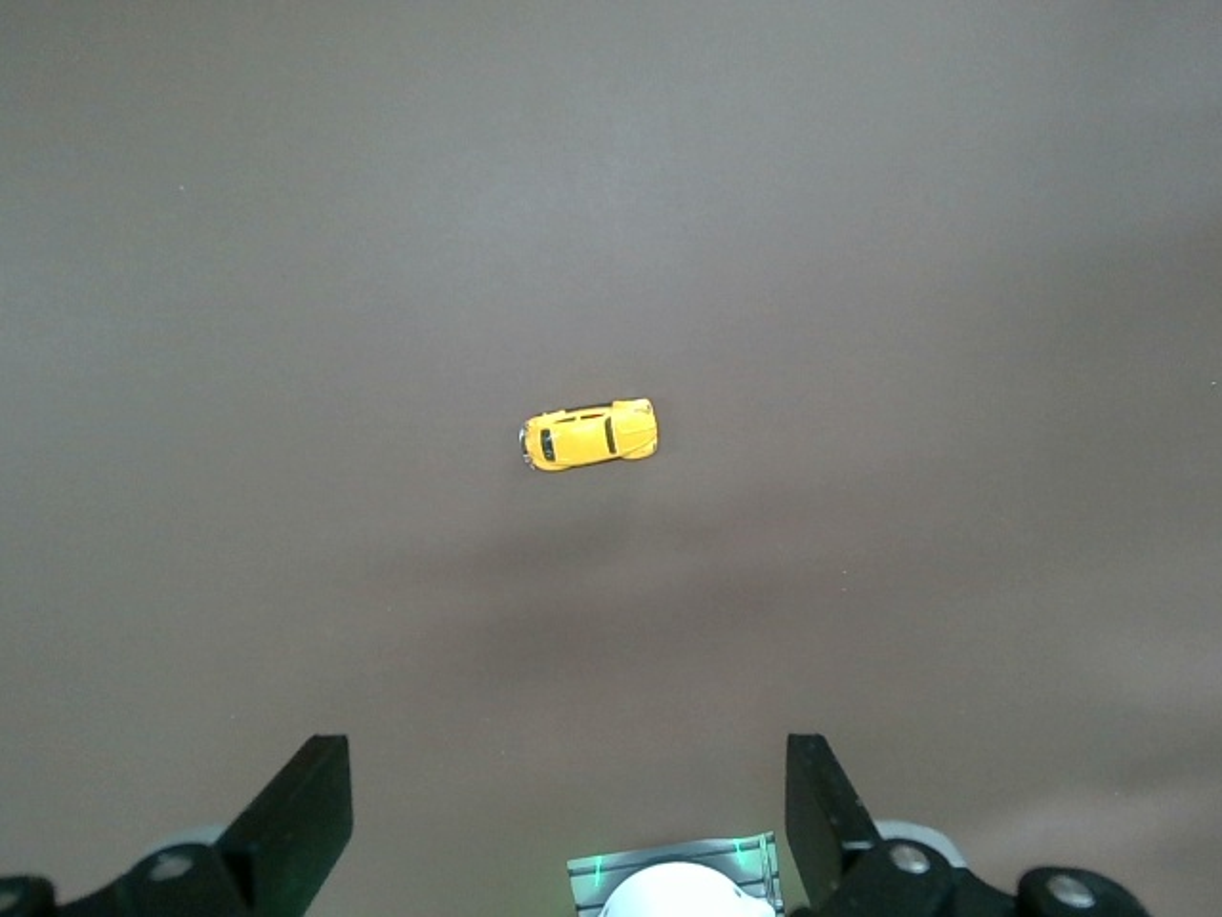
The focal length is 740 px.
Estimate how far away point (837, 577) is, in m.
0.638
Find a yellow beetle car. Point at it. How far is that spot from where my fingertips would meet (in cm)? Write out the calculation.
Where the fingertips would meet: at (570, 746), depth ≈ 16.4 cm
Yellow beetle car: at (569, 438), depth ≈ 57.8 cm
Ahead = object depth - fingertip depth = 57.8 - 16.4 = 41.4 cm
Right of the fingertips ≈ -2.6 cm
Down from the fingertips ≈ -8.4 cm
Total distance = sqrt(ahead^2 + right^2 + down^2) = sqrt(41.4^2 + (-2.6)^2 + (-8.4)^2) = 42.3 cm
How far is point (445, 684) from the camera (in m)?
0.650
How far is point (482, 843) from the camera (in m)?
0.680
